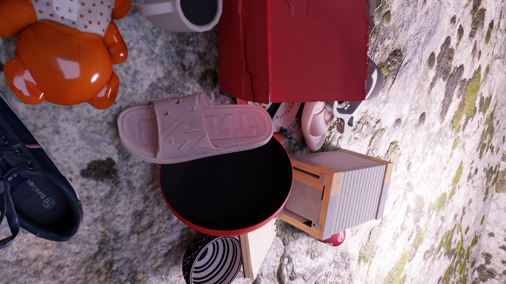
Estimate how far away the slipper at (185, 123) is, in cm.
54.2
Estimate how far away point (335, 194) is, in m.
0.777
